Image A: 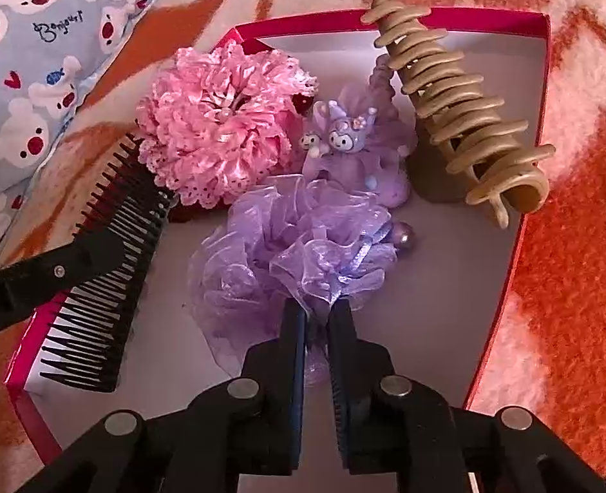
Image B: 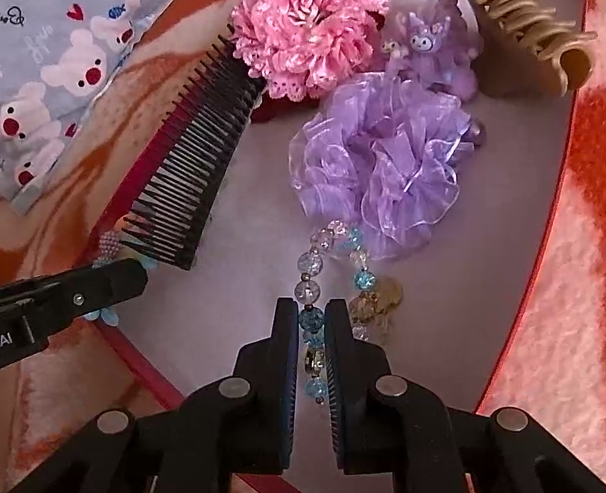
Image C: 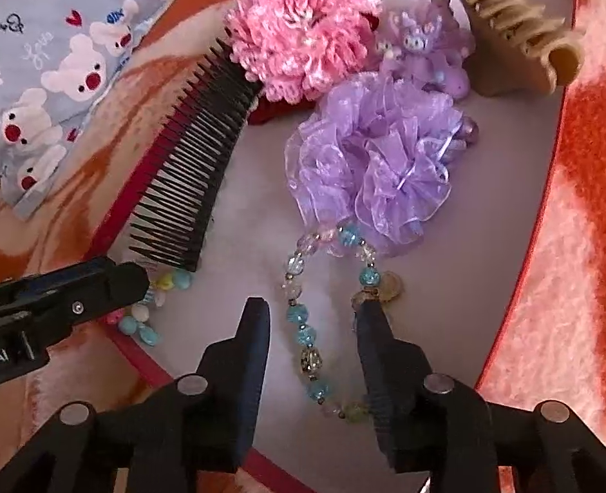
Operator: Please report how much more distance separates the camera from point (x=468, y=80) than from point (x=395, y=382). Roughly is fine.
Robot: Looks like 8 cm.
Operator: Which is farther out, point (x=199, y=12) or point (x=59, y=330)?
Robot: Point (x=199, y=12) sits farther back.
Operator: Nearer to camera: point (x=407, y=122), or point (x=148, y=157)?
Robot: Point (x=407, y=122) is closest.
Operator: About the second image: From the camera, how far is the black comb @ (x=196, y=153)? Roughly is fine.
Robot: It's about 22 cm away.
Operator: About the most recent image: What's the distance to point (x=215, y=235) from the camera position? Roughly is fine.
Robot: 20 cm from the camera.
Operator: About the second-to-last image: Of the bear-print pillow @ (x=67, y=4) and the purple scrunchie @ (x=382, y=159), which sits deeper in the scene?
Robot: The bear-print pillow, it's more distant.
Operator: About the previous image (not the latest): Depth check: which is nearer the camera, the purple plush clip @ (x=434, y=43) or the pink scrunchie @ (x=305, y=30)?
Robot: The purple plush clip is in front.
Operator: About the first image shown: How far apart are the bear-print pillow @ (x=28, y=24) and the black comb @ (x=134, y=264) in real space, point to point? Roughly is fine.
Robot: Just about 31 cm.
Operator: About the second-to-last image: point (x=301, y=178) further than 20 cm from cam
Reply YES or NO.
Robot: NO
